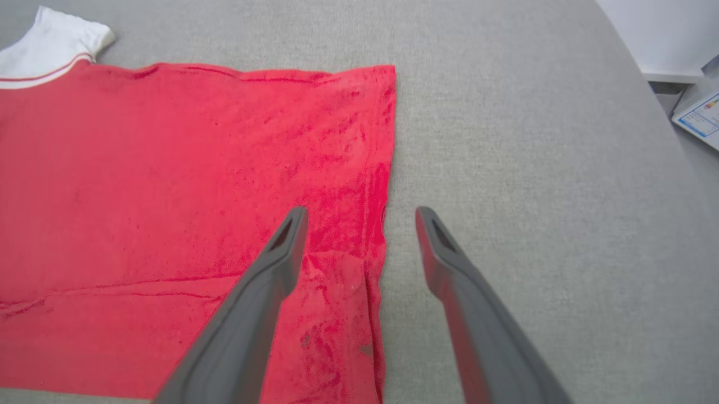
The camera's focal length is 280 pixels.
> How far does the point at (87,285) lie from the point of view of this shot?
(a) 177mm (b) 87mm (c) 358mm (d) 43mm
(a) 177mm
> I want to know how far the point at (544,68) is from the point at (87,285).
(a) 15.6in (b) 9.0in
(a) 15.6in
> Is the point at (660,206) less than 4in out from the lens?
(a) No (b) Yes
(a) No
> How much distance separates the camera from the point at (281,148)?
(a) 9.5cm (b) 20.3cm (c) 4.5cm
(b) 20.3cm
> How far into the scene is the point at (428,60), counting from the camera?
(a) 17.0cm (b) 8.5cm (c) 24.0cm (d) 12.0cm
(c) 24.0cm
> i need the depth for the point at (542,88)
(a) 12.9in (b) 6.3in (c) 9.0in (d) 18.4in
(c) 9.0in
